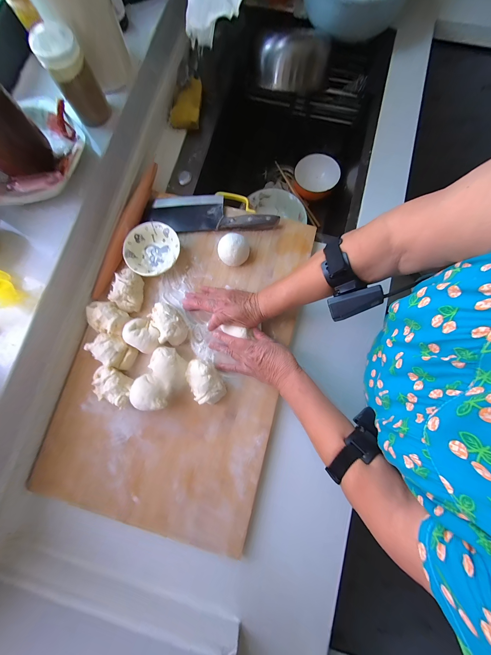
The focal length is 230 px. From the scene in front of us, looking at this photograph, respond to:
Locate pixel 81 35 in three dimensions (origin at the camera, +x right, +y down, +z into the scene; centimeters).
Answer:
(-26.6, -47.6, 36.9)

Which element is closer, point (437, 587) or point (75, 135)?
point (437, 587)

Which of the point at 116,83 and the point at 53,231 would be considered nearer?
the point at 116,83

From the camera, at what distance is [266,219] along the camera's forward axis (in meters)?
0.456

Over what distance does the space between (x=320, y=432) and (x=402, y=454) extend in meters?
0.115

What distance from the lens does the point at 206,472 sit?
406mm

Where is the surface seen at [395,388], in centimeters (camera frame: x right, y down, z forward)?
(17.3, 7.1, 26.1)

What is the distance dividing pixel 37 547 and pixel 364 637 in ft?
2.369

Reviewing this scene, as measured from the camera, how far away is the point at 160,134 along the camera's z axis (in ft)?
1.770

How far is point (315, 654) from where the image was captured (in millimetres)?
410

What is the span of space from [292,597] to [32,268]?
935 millimetres

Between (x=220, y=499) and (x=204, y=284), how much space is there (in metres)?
0.399

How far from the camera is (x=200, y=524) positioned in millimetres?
389

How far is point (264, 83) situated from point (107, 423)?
84.9 centimetres

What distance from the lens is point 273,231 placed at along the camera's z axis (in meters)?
0.473

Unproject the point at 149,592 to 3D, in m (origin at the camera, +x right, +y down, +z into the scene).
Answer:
(-0.164, 0.451, 0.385)

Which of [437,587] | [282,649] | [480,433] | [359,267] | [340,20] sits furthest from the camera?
[340,20]

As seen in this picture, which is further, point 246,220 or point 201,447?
point 246,220

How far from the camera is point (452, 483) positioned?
169mm

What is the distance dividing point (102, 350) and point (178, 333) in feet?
0.442

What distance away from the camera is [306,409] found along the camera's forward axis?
1.113 feet

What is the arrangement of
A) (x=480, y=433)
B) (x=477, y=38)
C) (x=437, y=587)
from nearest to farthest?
(x=480, y=433), (x=437, y=587), (x=477, y=38)

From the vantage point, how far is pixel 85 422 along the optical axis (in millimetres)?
418
